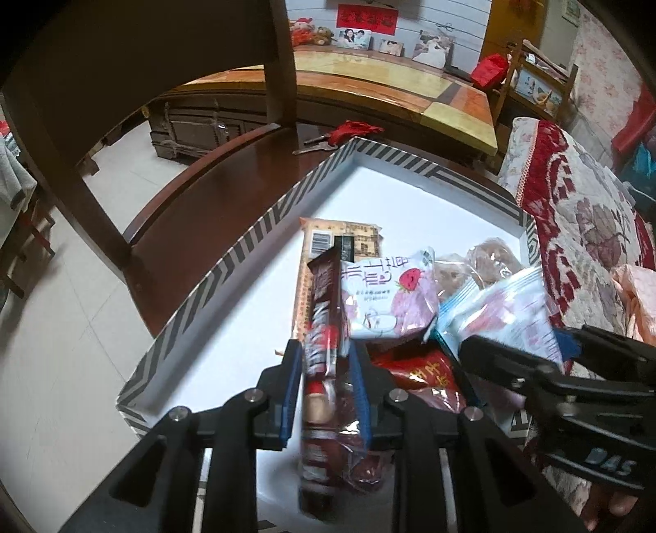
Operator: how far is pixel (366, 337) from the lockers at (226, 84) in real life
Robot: Not visible
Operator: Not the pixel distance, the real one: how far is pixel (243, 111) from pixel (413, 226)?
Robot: Around 69.5 centimeters
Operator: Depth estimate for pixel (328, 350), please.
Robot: Around 12.0 centimeters
